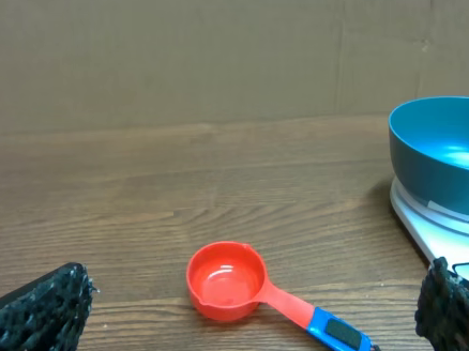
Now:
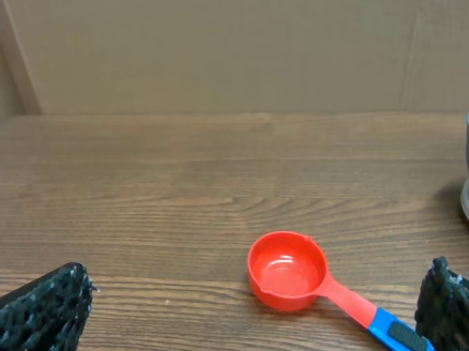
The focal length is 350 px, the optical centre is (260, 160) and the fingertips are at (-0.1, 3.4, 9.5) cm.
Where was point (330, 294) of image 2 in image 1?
[269, 300]
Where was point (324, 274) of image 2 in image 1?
[264, 280]
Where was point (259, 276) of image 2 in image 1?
[199, 289]
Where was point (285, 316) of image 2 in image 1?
[227, 326]
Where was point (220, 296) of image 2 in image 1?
[160, 314]
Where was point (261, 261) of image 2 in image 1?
[201, 274]
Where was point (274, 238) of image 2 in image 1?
[213, 249]
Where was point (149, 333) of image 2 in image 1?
out of view
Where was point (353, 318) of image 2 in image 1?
[292, 320]
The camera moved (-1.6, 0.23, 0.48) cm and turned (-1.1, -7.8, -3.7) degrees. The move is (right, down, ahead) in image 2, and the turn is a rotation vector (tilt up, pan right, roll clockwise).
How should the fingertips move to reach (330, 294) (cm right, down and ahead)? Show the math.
Match in image 1: (269, 300)
Lens distortion: small
Without the rotation = (269, 300) rotated by (1.1, 7.8, 3.7) degrees = (308, 296)
Shift in x = 308 - 330 = -22 px
Pixels from centre = 308 - 260 = 48 px
Depth = (focal length * move right - pixels from centre * move ahead) / shift = (350 * (-1.6) - 48 * 0.48) / (-22) = (-560 - 23.04) / (-22) = -583.04 / (-22) = 26.5 cm
Right of the camera ≈ 5.3 cm
Down from the camera ≈ 10.3 cm
From the fingertips = (right, down, depth) - fingertips = (5.3, 10.3, 26.5) - (-0.1, 3.4, 9.5) = (5.4, 6.9, 17.0) cm
Between the fingers? no
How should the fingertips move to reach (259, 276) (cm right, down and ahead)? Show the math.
Match in image 1: (199, 289)
Lens distortion: small
Without the rotation = (199, 289) rotated by (1.1, 7.8, 3.7) degrees = (240, 277)
Shift in x = 240 - 259 = -19 px
Pixels from centre = 240 - 260 = -20 px
Depth = (focal length * move right - pixels from centre * move ahead) / shift = (350 * (-1.6) - (-20) * 0.48) / (-19) = (-560 - (-9.6)) / (-19) = -550.4 / (-19) = 29.0 cm
Right of the camera = (x - centre x) * depth / focal length = (259 - 260) * 29.0 / 350 = -0.1 cm
Down from the camera = (y - centre y) * depth / focal length = (276 - 160) * 29.0 / 350 = 9.6 cm
From the fingertips = (right, down, depth) - fingertips = (-0.1, 9.6, 29.0) - (-0.1, 3.4, 9.5) = (0.0, 6.2, 19.5) cm
Between the fingers? no
